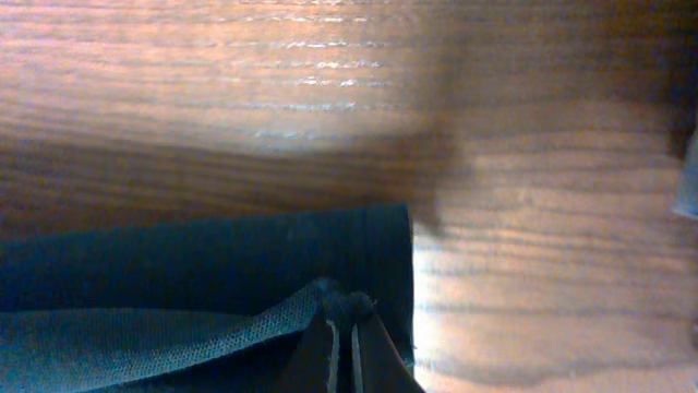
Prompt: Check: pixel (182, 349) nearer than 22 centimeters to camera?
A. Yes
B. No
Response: A

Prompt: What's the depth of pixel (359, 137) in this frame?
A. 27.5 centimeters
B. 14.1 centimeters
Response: B

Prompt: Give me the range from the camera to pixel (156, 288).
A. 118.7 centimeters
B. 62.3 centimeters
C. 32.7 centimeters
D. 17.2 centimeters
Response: D

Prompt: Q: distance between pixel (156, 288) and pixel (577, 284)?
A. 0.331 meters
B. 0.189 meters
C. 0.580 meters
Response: B

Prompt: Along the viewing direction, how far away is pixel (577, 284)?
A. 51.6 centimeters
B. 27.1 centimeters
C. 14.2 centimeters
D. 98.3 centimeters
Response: C

